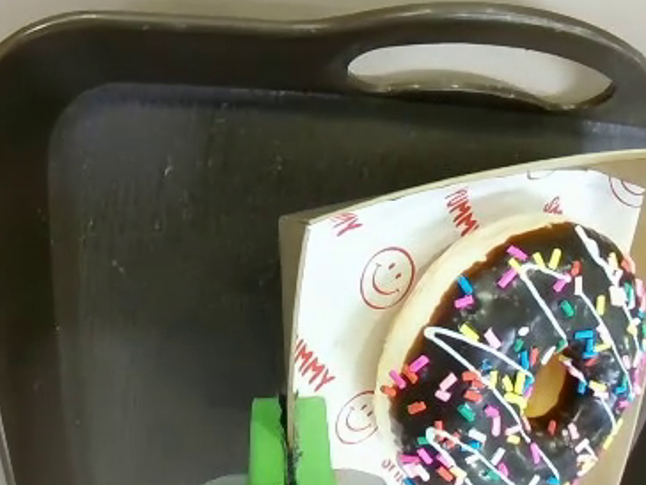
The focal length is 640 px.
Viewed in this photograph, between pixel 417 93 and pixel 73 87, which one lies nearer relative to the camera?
pixel 73 87

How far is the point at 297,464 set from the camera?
0.386ft

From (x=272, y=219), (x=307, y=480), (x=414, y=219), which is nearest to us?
(x=307, y=480)

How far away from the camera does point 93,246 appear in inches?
7.46

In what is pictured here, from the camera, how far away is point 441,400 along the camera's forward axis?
0.155 metres

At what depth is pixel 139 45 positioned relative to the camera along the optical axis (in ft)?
0.507

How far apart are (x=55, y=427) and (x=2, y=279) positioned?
0.201ft

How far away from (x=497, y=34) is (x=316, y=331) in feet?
0.297

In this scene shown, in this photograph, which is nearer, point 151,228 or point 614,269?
point 614,269

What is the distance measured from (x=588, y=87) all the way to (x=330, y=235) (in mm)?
113

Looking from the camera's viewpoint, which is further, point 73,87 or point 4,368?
point 4,368

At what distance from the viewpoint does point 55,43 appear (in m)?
0.148

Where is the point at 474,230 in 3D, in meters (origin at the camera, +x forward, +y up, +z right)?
(0.163, 0.003, 0.039)

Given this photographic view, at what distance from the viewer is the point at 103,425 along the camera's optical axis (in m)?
0.214

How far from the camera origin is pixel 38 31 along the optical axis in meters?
0.143

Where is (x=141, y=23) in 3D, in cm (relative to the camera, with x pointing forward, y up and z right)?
(14.7, 5.3, -4.4)

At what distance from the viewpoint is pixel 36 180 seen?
176 mm

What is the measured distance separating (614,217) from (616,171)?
0.015 m

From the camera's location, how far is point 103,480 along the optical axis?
0.731 feet

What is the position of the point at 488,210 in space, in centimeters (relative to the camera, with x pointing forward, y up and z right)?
(16.3, 0.8, 4.3)

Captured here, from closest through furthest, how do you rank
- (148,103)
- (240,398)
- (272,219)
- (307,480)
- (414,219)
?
(307,480)
(414,219)
(148,103)
(272,219)
(240,398)

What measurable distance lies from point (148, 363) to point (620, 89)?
18.0 centimetres

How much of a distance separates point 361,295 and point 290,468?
1.98 inches
